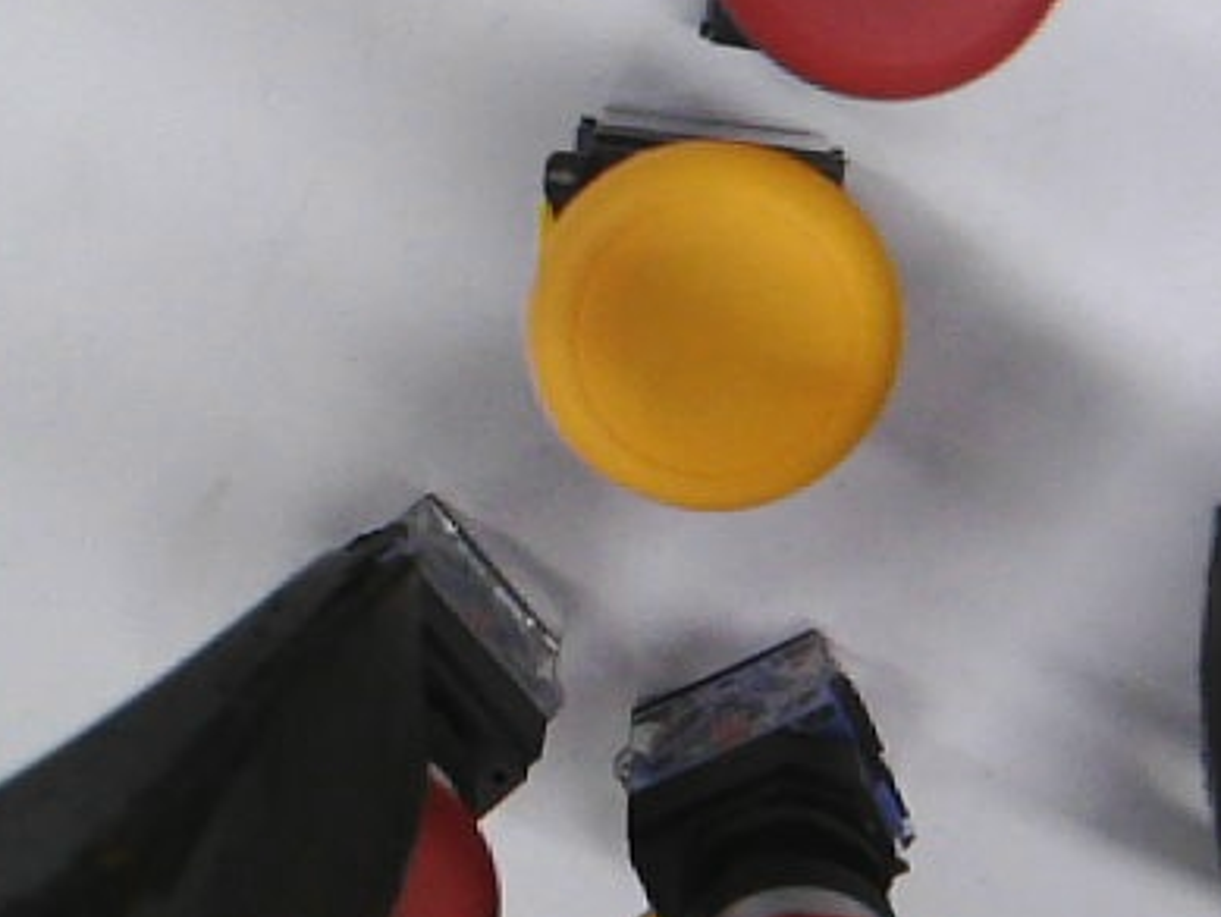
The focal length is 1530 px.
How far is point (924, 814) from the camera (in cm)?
25.1
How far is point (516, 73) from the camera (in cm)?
22.2
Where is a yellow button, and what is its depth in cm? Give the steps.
Location: (717, 299)
Endpoints: (532, 325), (899, 325)
Size in pixels = 899 - 532 = 367 px
Real size ≈ 3.7 cm
Distance = focal length × real size / size in pixels = 1530 × 3.7 / 367 = 15.4 cm
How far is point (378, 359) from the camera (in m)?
0.228
